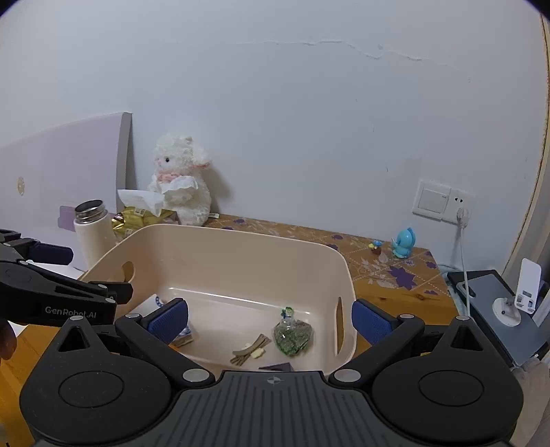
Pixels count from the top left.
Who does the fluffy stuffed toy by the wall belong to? The photo can't show who owns the stuffed toy.
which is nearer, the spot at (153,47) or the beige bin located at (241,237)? The beige bin located at (241,237) is closer.
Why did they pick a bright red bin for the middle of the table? The bin isn't red; it's a pale beige or off-white.
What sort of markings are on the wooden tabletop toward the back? Dark purplish splotches
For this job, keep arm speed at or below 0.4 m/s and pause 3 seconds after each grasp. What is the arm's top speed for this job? 0.4 m/s
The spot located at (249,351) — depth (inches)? Looks like 12.3 inches.
